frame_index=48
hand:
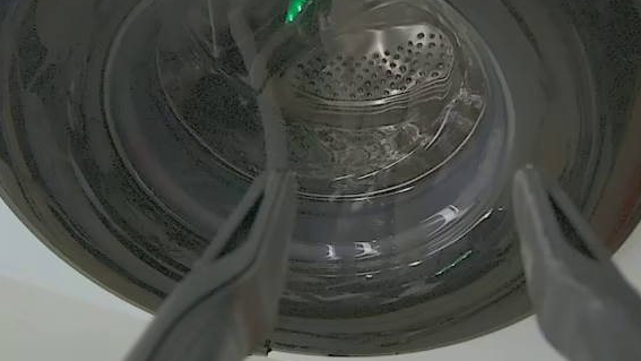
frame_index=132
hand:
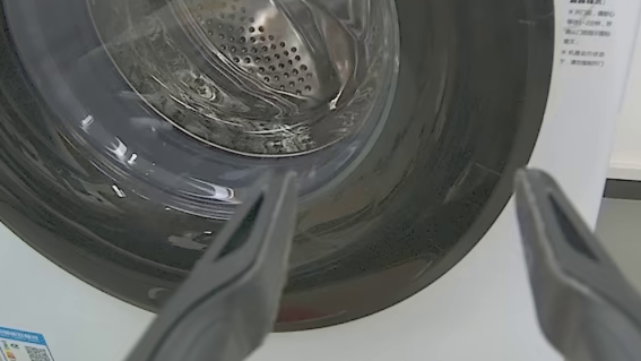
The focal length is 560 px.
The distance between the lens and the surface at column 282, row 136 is 49 cm.
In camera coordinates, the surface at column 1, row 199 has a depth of 50 cm.
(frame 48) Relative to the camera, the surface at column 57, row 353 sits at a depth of 130 cm.
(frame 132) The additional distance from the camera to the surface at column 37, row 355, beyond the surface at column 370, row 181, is 26 cm.
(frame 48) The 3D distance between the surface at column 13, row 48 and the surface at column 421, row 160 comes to 31 cm.
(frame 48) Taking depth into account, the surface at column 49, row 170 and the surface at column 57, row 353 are 100 cm apart.
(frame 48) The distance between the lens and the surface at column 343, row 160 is 50 cm.
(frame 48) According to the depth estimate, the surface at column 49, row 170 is 45 cm from the camera.
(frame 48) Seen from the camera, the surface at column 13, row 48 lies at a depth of 38 cm.
